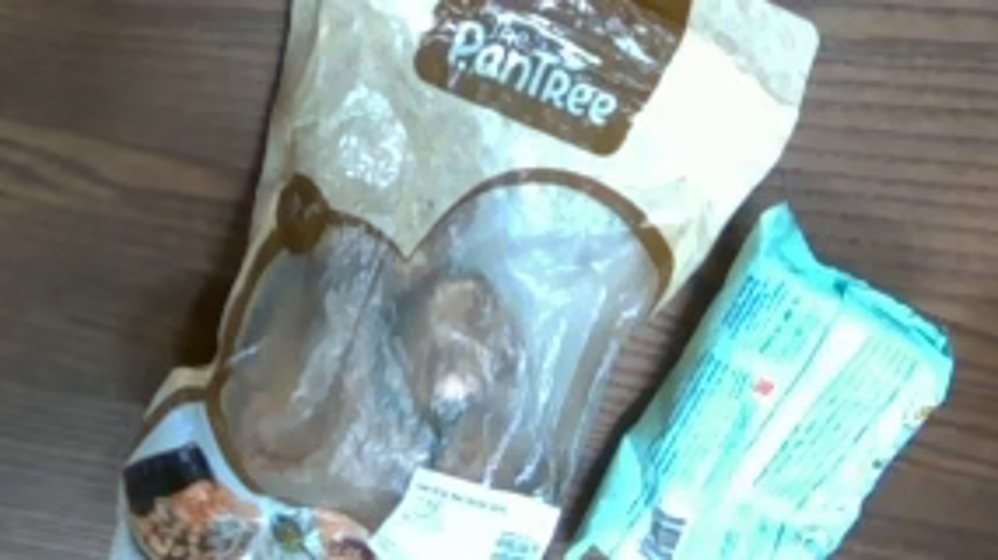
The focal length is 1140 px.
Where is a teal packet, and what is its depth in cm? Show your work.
Pixel: (796, 400)
Edges: (671, 381), (861, 499)
Apparent size = sqrt((861 - 671)^2 + (499 - 381)^2) = 224 px
Physical size ≈ 7.0 cm
Depth = focal length * physical size / apparent size = 1140 * 7.0 / 224 = 35.6 cm
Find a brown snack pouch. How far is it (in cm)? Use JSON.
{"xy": [541, 85], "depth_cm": 33.7}
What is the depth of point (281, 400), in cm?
31.9
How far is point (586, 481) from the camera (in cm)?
36.2
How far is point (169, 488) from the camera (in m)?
0.323
